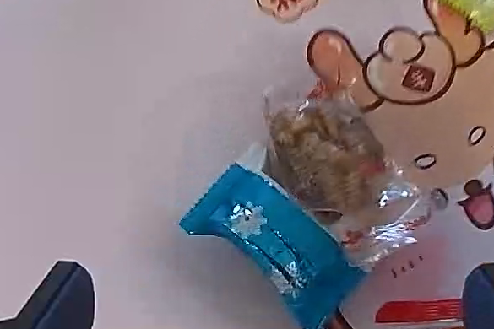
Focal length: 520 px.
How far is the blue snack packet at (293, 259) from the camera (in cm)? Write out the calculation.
True span ≈ 7.3 cm
Endpoints: (209, 189), (343, 302)
Apparent span = √((343 - 209)² + (302 - 189)²) = 175 px
Distance from the camera = focal length · true span / apparent span = 520 · 7.3 / 175 = 21.7 cm
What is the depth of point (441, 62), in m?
0.265
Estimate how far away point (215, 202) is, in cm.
21.6
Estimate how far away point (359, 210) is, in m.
0.210
